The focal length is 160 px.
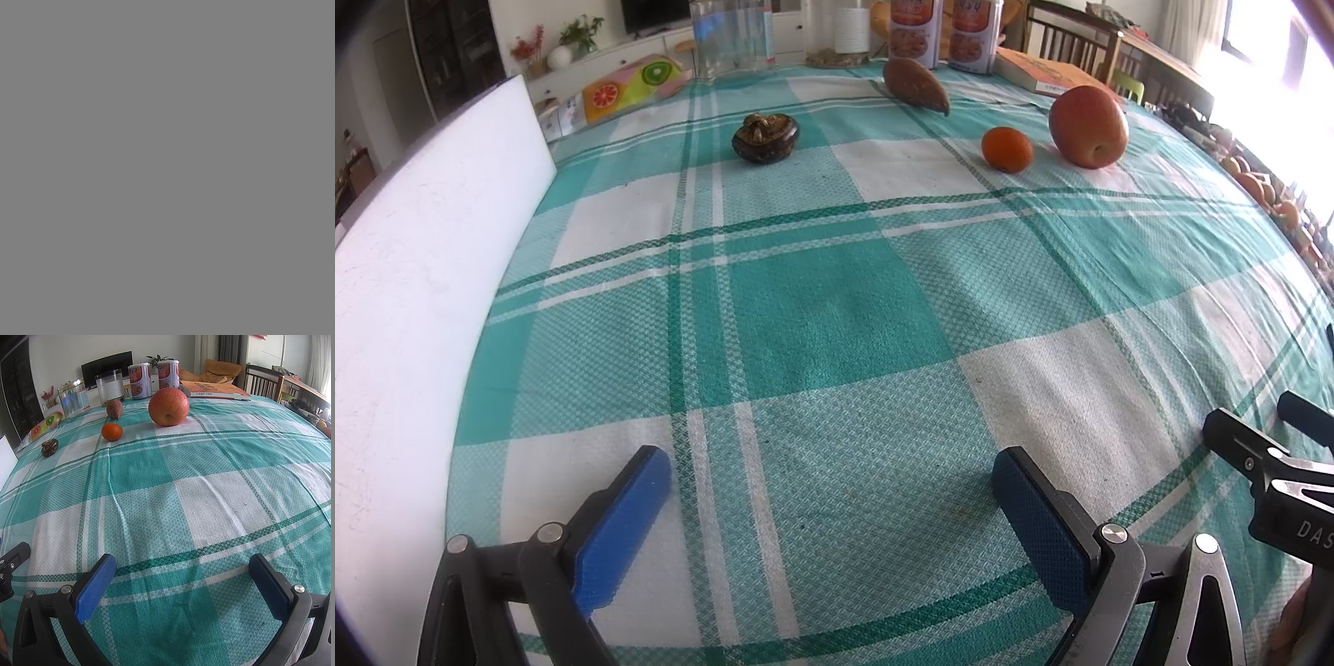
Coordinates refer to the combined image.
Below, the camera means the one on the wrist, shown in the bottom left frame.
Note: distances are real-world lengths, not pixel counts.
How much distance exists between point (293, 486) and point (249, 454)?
73 millimetres

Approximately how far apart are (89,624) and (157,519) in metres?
0.104

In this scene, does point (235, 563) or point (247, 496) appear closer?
point (235, 563)

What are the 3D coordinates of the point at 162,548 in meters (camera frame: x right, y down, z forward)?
(-0.003, 0.036, 0.114)

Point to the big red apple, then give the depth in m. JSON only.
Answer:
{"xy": [168, 407], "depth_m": 0.208}

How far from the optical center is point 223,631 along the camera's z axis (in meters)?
0.070

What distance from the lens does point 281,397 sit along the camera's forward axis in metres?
1.154

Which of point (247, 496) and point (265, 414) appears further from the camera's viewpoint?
point (265, 414)

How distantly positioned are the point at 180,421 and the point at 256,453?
0.418 ft

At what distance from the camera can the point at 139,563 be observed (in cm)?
10.7

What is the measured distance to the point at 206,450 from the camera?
0.630 ft

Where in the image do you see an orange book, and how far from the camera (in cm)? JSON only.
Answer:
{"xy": [215, 390], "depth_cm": 37.0}

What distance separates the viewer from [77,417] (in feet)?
1.260

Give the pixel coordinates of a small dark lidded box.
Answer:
(49, 447)

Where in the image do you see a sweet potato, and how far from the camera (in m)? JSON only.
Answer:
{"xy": [114, 408], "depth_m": 0.288}

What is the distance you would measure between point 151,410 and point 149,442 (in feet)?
0.215

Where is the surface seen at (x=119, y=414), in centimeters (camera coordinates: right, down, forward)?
(-10.1, -18.4, 28.9)

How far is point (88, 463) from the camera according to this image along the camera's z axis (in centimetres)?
19.8

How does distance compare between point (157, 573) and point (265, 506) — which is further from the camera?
point (265, 506)

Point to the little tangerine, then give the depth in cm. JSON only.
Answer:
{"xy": [112, 432], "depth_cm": 21.7}

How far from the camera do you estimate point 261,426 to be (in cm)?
24.5

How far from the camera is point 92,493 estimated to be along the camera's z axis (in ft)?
0.524
